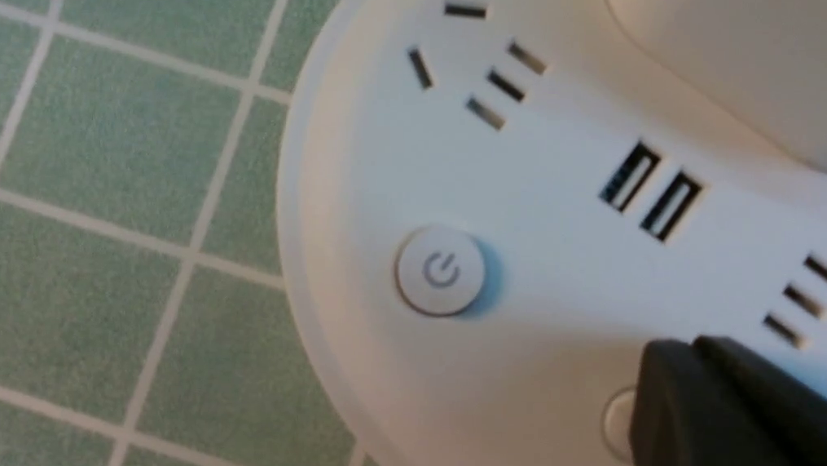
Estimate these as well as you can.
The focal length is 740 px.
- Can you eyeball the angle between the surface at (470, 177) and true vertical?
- Roughly 89°
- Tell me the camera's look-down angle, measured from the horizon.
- Roughly 85°
